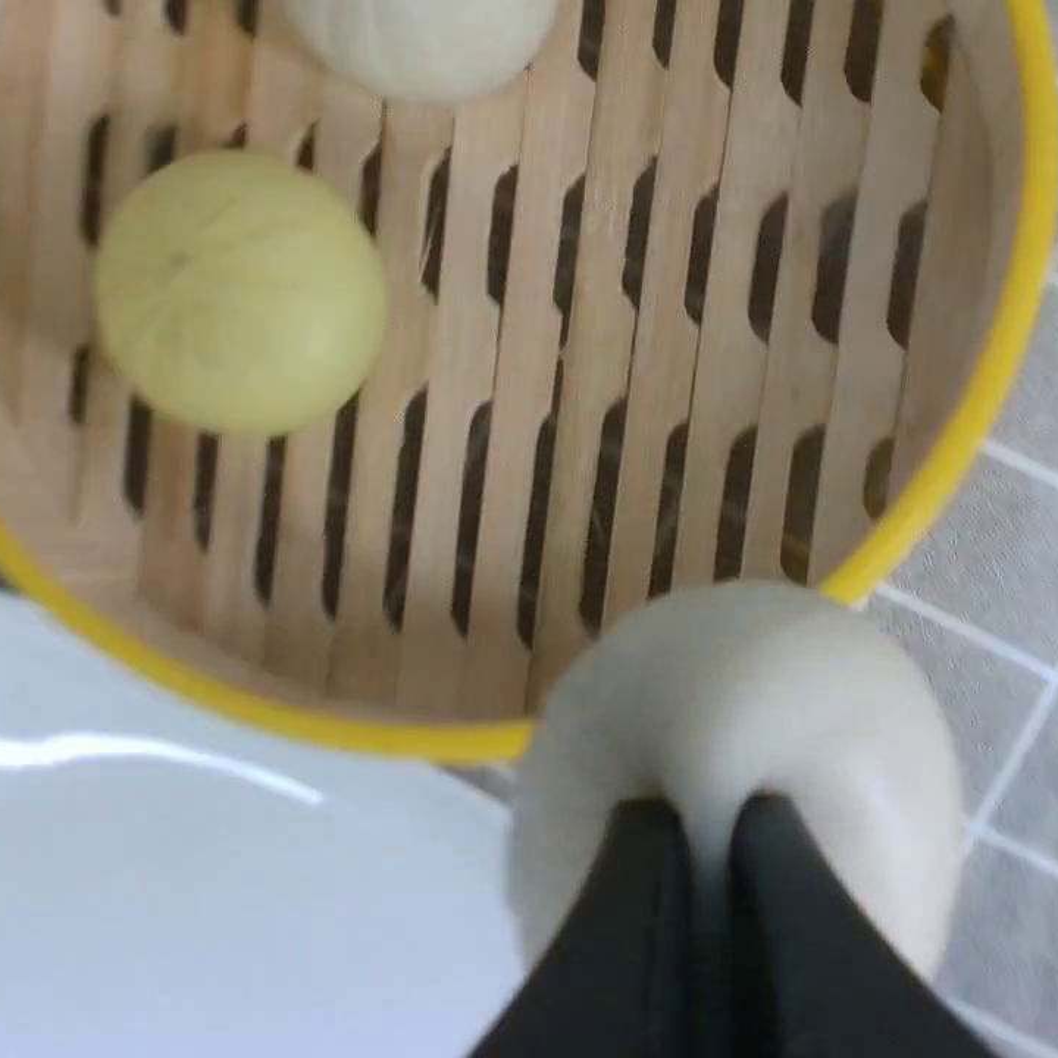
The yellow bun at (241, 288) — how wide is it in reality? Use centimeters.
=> roughly 5.3 centimeters
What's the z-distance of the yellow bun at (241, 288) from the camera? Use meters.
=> roughly 0.244 meters
